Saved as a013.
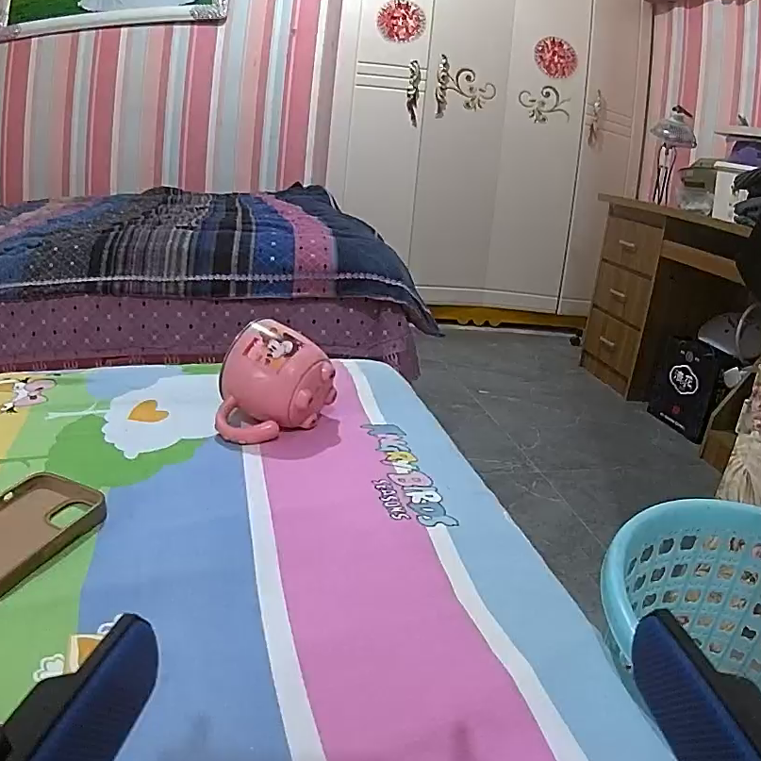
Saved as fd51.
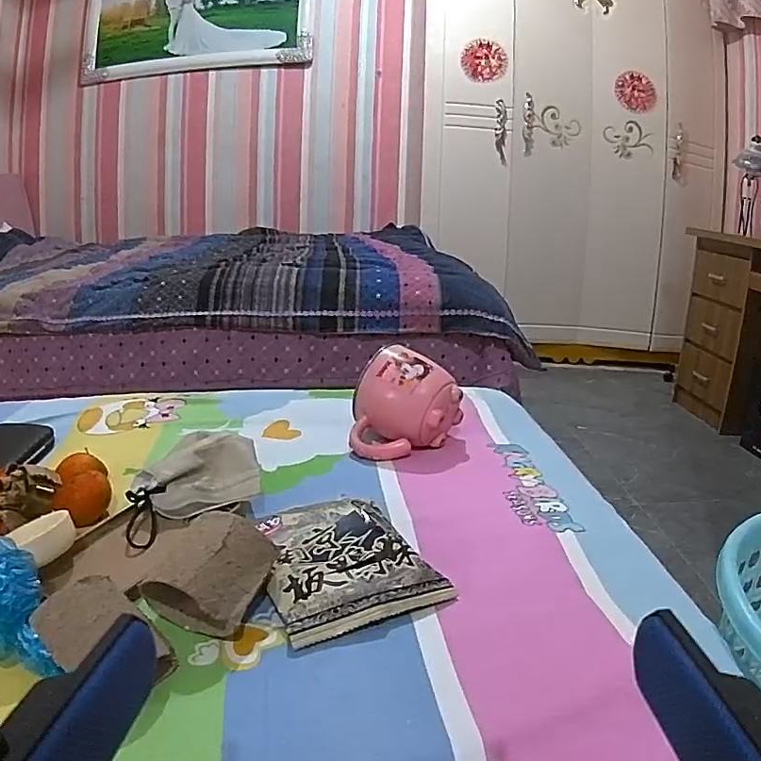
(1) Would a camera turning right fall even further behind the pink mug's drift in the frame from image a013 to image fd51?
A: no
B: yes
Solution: A
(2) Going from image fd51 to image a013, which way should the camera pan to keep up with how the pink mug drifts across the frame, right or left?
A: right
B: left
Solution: B
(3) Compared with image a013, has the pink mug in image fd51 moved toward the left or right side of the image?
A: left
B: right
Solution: B
